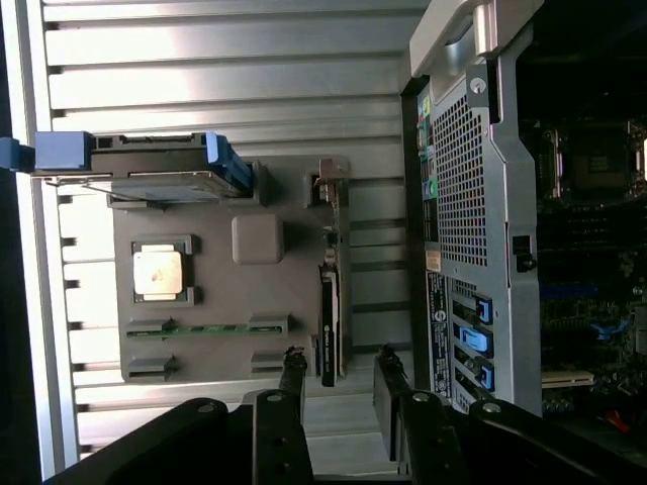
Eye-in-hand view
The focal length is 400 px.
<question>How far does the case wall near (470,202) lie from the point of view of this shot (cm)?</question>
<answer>26.1 cm</answer>
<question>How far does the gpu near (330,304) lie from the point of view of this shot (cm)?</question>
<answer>29.9 cm</answer>
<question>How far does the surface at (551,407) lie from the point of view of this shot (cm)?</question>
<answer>36.8 cm</answer>
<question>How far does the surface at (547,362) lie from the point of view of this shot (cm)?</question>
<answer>37.1 cm</answer>
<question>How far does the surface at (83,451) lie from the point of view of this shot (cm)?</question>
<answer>38.1 cm</answer>
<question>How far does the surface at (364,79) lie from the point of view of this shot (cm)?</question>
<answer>37.5 cm</answer>
